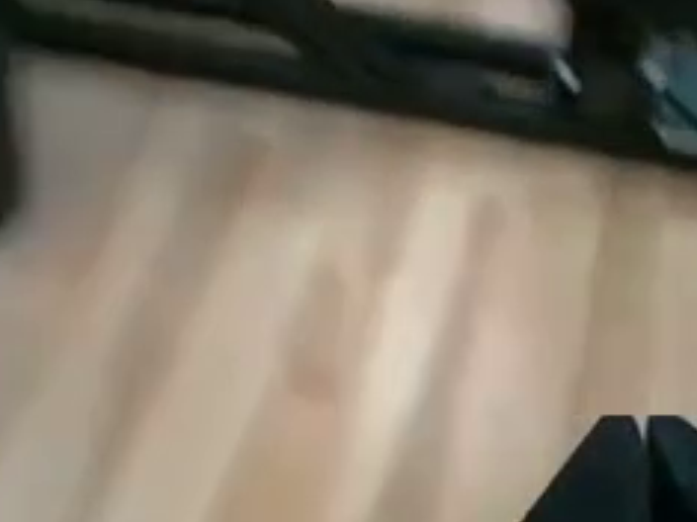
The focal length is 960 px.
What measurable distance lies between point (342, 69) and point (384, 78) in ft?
0.076

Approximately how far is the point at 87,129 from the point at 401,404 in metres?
0.244

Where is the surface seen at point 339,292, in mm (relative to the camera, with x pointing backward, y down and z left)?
(-486, 16, 2)

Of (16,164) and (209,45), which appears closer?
(16,164)

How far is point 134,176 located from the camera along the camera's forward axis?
542mm

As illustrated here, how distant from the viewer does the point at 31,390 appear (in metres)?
0.458

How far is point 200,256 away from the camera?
50.4 cm

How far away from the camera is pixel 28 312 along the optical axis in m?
0.487

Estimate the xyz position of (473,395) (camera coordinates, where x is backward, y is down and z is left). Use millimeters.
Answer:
(-443, 62, -58)

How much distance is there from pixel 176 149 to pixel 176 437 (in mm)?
178

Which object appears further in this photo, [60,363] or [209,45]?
[209,45]

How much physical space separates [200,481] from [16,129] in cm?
19.2

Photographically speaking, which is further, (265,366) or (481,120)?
(481,120)

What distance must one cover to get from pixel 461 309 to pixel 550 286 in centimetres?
4.8

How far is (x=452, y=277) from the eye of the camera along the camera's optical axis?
0.489m

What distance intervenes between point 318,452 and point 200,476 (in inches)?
1.94

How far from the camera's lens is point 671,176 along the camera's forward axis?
52.9 centimetres

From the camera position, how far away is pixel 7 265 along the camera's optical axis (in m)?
0.506

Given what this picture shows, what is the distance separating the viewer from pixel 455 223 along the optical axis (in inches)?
20.18

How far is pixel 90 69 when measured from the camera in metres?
0.598

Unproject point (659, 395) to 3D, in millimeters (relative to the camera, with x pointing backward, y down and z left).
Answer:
(-437, 64, -146)
